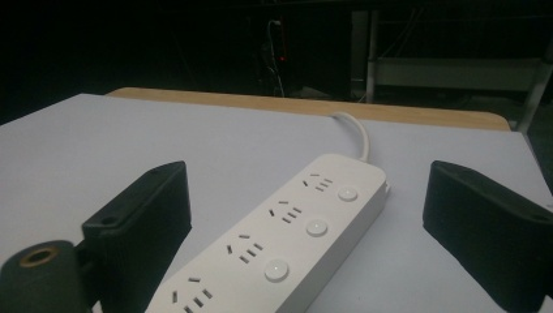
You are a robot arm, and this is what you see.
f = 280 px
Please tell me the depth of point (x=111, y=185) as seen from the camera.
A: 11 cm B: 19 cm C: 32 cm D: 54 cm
C
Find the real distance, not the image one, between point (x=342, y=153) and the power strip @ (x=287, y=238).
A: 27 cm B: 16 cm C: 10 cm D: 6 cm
B
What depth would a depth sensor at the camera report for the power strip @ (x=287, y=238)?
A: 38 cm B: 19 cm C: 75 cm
B
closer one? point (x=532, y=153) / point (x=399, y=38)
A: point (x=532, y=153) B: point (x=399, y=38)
A
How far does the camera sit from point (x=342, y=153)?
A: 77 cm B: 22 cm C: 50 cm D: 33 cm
D
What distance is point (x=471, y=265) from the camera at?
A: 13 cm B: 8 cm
B
